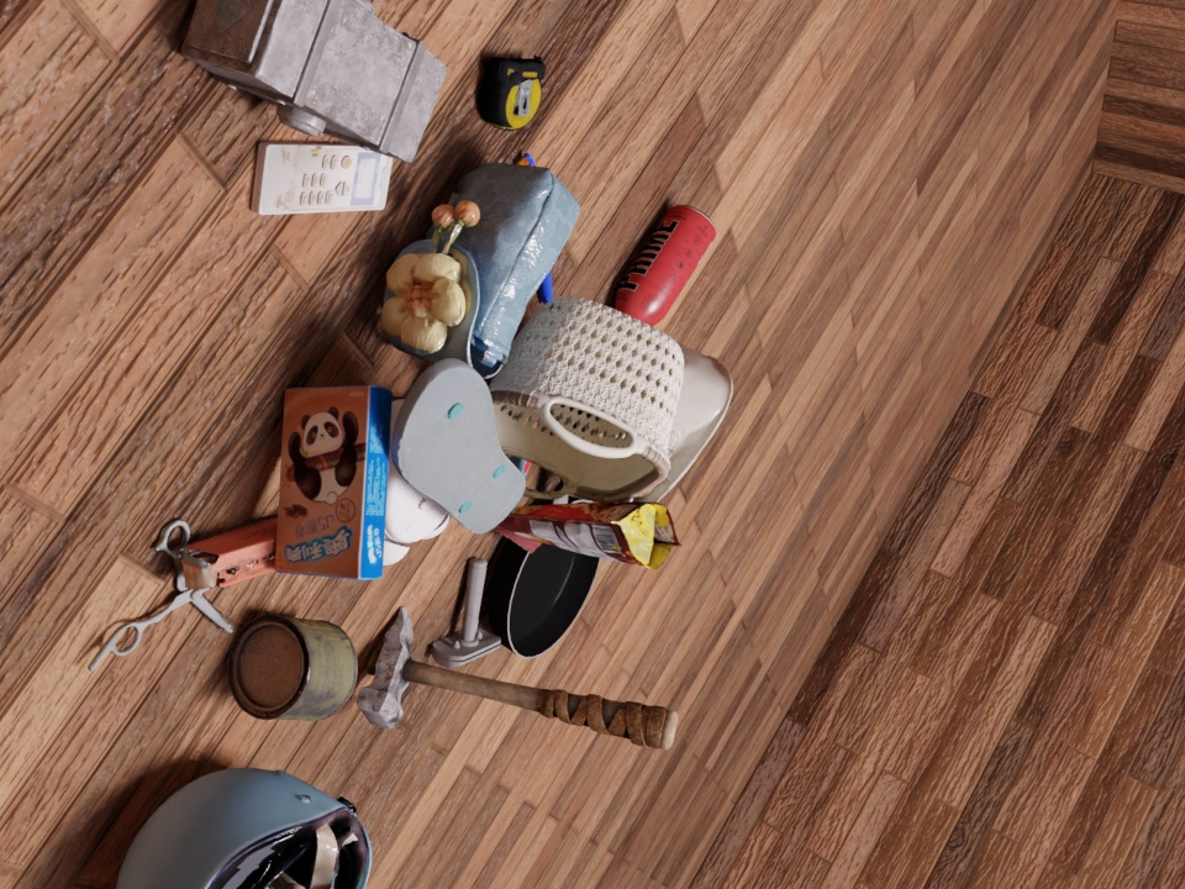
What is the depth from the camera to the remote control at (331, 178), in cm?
85.4
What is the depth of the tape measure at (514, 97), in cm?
97.2
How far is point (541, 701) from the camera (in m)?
1.090
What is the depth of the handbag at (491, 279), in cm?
95.0
